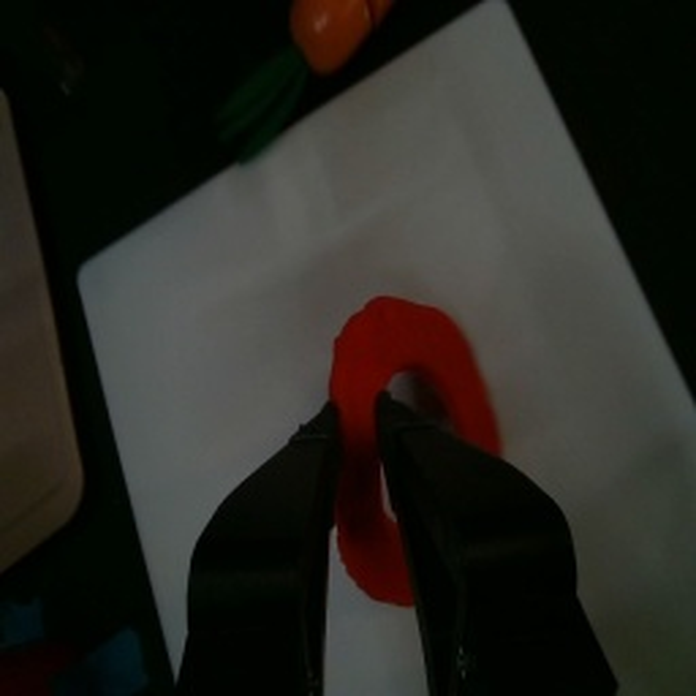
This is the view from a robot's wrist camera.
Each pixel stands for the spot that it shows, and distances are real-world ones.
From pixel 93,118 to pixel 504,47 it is twenty-two centimetres.
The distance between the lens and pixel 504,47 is twenty-two centimetres.
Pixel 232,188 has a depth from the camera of twenty-three centimetres.
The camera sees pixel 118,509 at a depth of twenty-two centimetres.
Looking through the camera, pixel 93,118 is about twenty-four centimetres away.
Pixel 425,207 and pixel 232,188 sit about ten centimetres from each other.
